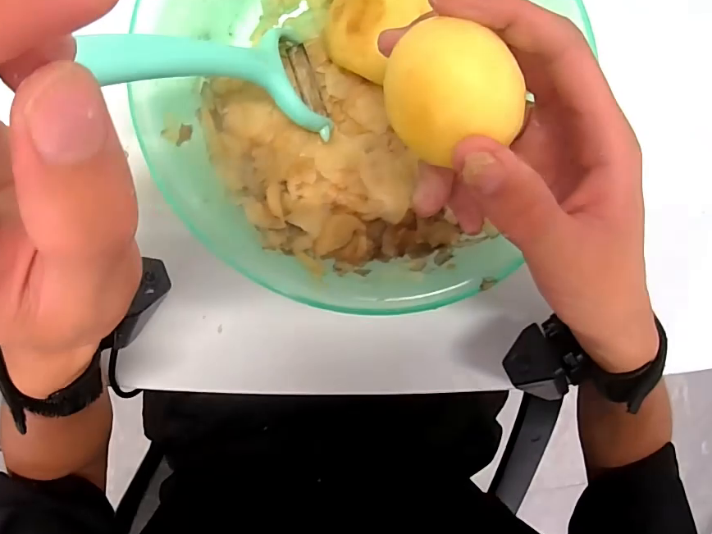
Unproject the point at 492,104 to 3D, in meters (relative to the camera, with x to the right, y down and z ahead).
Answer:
(0.045, -0.050, 0.150)

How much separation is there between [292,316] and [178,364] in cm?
8.6

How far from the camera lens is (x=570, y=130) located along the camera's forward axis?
17.6 cm

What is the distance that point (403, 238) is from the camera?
263mm

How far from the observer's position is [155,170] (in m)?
0.212

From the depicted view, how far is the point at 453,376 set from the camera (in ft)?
1.152

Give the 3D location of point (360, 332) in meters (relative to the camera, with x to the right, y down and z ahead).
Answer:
(0.003, 0.042, 0.328)

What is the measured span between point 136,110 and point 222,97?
0.229 ft

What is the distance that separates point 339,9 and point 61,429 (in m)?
0.293

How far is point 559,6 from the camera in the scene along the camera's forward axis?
223mm

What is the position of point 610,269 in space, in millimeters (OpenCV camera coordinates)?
(99, 1, 176)

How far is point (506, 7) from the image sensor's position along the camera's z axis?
14.5 cm

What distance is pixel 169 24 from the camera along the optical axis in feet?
0.686

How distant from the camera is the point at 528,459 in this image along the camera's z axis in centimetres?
48.4

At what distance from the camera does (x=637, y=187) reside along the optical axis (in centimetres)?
17.4
